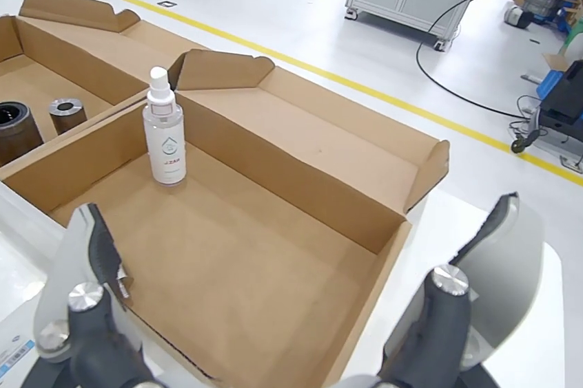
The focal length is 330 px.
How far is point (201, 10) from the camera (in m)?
2.44
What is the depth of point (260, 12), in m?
2.62
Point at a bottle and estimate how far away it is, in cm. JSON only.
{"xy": [165, 135], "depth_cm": 34.6}
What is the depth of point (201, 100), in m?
0.42
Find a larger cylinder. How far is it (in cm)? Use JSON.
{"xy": [8, 131], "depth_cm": 33.4}
